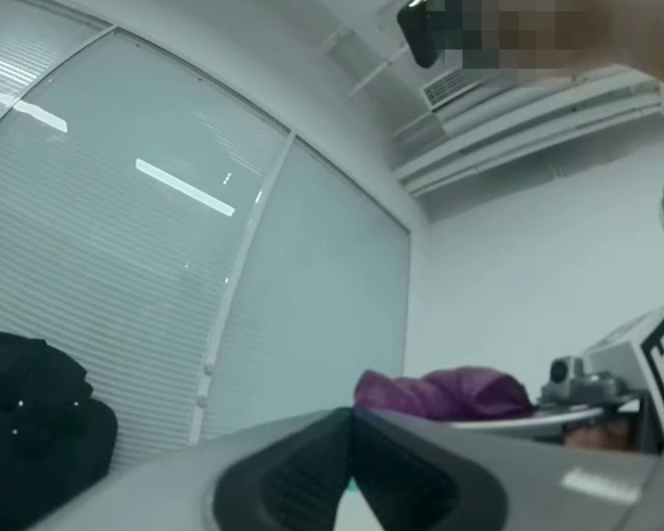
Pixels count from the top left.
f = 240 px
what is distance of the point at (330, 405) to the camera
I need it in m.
0.984

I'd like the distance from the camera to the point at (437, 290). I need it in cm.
166.3

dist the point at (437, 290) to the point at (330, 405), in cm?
113.2

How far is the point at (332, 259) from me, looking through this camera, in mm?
1229

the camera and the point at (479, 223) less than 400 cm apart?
Yes

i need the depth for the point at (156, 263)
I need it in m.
0.713

